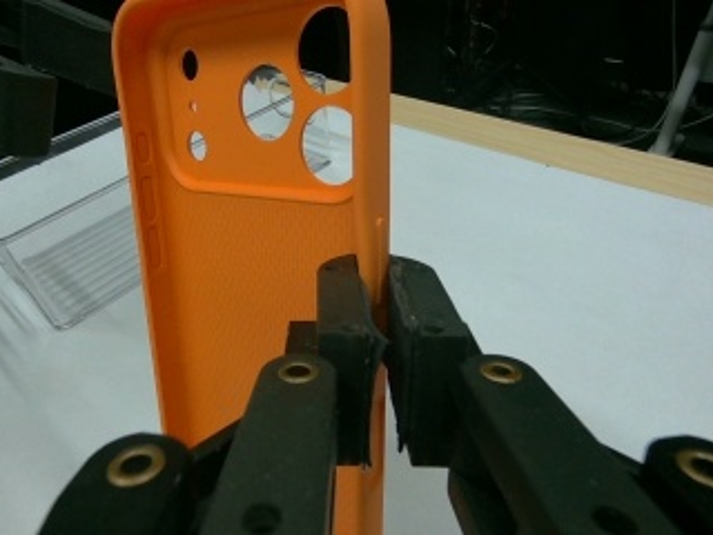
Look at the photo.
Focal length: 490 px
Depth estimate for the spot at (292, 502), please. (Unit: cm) 4.6cm.
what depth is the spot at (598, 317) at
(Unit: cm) 27.3cm.
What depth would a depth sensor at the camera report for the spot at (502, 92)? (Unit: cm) 191.1cm.
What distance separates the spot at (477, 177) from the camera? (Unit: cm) 38.6cm.
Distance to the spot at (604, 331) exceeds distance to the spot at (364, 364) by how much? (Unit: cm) 19.4cm.
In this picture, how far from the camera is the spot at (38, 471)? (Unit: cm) 22.2cm.
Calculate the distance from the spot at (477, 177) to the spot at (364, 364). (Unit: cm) 33.9cm.
